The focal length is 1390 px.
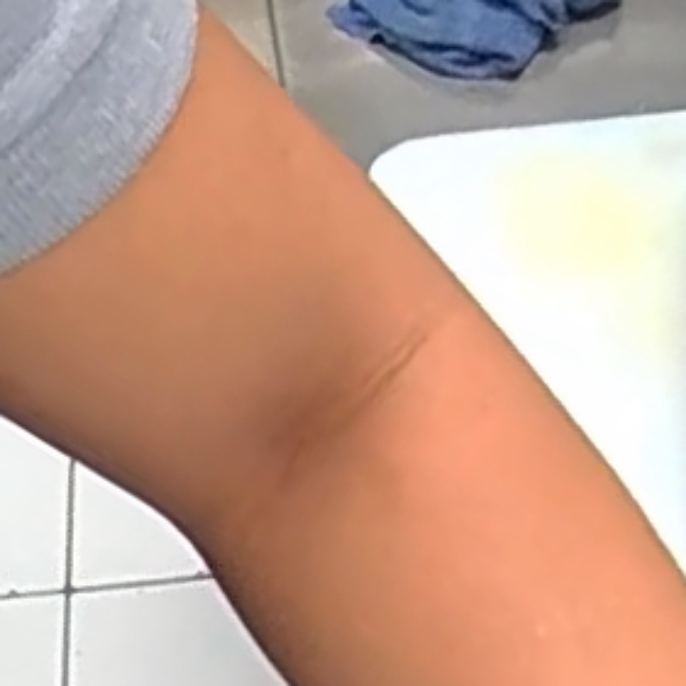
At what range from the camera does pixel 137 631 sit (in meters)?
1.569

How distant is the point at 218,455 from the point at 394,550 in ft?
0.151

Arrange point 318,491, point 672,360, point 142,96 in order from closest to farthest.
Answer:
point 142,96 → point 318,491 → point 672,360

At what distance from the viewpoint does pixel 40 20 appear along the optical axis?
23.7 centimetres

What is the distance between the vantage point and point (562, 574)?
31.5 centimetres

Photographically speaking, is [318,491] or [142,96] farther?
[318,491]

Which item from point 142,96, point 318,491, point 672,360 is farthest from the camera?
point 672,360

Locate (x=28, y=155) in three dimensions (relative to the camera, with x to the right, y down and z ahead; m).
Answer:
(-0.053, -0.032, 0.242)

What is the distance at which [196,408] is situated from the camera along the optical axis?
11.75 inches

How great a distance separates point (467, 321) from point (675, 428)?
319mm

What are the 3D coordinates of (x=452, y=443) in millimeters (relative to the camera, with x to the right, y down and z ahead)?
(25, 23, 319)

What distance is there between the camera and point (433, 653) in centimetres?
32.3

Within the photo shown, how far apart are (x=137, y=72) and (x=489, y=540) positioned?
0.129 m

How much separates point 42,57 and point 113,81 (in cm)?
1.5

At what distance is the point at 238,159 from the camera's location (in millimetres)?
286

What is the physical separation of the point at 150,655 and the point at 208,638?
71mm

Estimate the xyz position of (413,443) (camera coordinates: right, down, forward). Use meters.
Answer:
(0.016, 0.023, 0.316)

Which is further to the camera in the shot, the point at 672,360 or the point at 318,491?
the point at 672,360

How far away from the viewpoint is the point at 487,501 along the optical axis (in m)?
0.314

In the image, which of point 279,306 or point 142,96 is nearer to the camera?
point 142,96

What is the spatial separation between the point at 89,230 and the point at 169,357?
0.124 ft

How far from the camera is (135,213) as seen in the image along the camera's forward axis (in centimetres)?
26.2

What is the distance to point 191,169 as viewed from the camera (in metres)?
0.273
